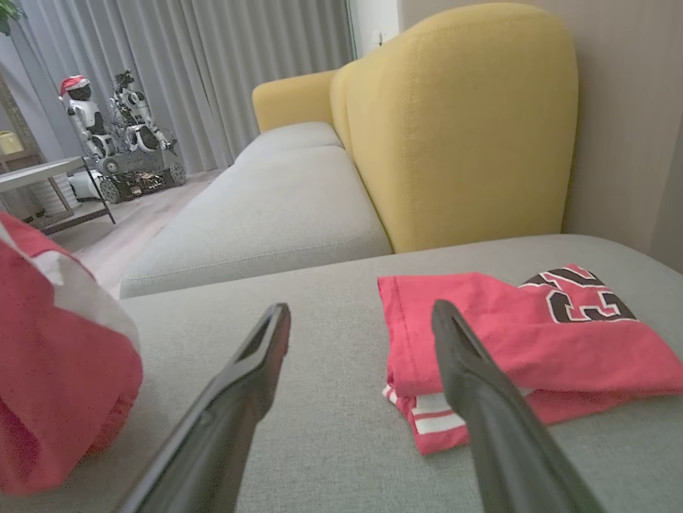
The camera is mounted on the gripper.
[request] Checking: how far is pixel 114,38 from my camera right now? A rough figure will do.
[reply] 326 cm
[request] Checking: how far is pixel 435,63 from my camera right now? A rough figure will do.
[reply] 53 cm
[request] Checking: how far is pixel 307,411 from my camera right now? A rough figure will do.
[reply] 27 cm
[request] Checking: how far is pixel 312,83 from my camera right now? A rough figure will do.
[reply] 272 cm
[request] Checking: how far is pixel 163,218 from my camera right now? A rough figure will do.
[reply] 235 cm
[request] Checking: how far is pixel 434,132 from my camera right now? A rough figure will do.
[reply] 55 cm
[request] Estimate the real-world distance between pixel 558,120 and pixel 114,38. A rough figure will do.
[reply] 398 cm
